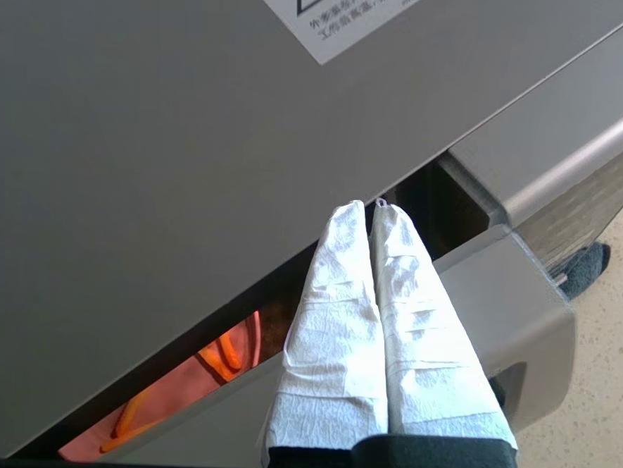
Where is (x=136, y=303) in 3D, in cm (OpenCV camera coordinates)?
(-5.3, 2.1, 13.8)

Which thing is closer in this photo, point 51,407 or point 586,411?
point 51,407

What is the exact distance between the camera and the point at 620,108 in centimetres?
12.8

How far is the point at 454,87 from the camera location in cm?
14.6

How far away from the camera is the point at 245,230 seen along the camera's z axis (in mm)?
141

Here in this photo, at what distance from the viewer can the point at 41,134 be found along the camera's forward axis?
0.536 ft

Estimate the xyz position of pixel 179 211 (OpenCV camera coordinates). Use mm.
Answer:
(-42, -7, 145)

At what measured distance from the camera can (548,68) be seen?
5.46 inches

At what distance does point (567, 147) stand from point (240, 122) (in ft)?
0.33

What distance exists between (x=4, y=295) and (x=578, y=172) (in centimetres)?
18.1

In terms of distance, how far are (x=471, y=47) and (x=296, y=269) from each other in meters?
0.09

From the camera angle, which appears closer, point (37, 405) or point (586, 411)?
point (37, 405)

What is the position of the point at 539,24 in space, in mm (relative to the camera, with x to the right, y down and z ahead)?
(74, -68, 145)

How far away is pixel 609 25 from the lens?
13.8 cm

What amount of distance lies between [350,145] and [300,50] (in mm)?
46

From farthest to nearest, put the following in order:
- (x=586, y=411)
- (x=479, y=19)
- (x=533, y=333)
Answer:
(x=586, y=411) → (x=479, y=19) → (x=533, y=333)

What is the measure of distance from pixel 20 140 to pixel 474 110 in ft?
0.51

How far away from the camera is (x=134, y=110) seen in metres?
0.16

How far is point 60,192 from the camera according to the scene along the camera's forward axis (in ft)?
0.51

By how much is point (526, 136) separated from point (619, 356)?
31.6 centimetres

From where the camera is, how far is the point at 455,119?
0.463 feet

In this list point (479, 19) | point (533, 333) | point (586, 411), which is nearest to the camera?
point (533, 333)
